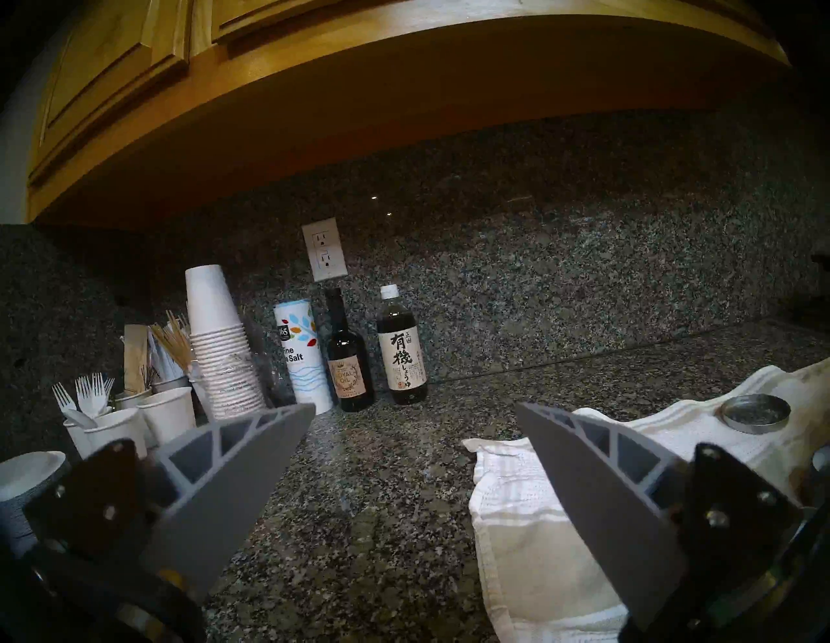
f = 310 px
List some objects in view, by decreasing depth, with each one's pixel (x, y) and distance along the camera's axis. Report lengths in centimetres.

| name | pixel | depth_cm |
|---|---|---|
| white electrical outlet | [322, 239] | 59.3 |
| dark glass bottle | [348, 364] | 53.7 |
| soy sauce bottle | [404, 364] | 52.2 |
| paper bowl stack | [220, 346] | 48.4 |
| white cup | [211, 306] | 47.9 |
| white cup | [169, 414] | 43.4 |
| white cup | [130, 424] | 37.3 |

